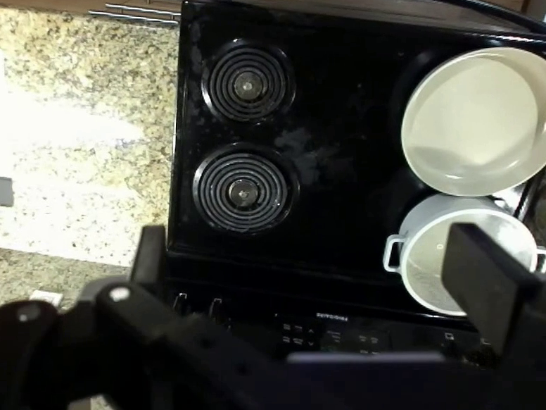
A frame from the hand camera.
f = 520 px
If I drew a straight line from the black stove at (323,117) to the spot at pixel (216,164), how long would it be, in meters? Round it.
About 0.25m apart.
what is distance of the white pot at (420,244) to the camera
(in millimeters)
1088mm or so.
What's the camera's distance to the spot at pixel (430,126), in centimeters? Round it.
106cm.
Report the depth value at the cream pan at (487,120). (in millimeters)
Approximately 1053mm.
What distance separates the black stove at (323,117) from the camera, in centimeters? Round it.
Estimated at 107cm.
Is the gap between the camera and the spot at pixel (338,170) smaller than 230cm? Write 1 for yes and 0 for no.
1
